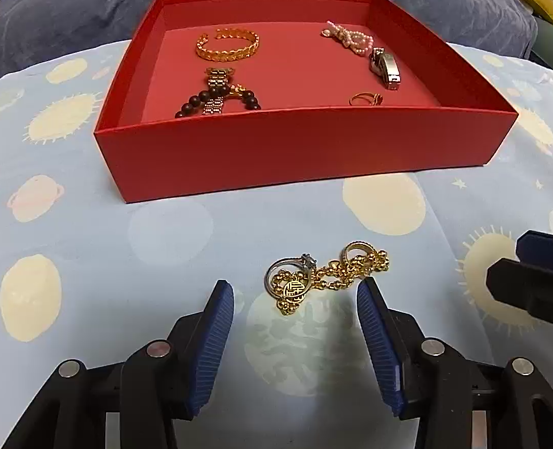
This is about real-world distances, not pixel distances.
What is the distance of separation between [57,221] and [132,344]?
8.4 centimetres

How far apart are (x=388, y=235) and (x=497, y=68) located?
1.196 ft

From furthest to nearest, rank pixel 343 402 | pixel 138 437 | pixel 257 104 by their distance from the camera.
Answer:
pixel 257 104
pixel 343 402
pixel 138 437

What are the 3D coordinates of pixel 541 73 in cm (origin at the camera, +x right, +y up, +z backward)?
(44.3, 25.1, -34.5)

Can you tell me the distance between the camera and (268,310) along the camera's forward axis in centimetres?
13.0

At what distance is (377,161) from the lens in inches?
6.57

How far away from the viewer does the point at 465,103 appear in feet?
0.645

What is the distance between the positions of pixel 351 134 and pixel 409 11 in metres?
0.813

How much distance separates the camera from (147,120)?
0.193m

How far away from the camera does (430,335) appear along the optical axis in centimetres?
12.5

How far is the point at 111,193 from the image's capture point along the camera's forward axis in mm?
157

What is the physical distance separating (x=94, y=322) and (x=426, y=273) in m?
0.158

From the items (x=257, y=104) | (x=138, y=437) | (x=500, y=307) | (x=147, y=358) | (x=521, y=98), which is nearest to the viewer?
(x=138, y=437)

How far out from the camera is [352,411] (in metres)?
0.106

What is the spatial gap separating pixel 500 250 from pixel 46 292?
24.7cm

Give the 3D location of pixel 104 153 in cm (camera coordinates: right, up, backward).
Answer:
(-7.8, 3.1, -12.5)

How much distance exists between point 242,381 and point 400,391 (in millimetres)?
67

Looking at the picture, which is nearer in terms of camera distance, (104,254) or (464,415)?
(464,415)

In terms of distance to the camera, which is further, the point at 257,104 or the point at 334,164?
the point at 257,104

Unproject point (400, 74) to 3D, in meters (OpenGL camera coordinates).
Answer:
(0.112, 0.137, -0.249)

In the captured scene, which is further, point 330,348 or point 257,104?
point 257,104

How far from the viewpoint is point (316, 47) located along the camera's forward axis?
0.875ft

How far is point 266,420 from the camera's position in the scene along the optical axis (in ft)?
0.340
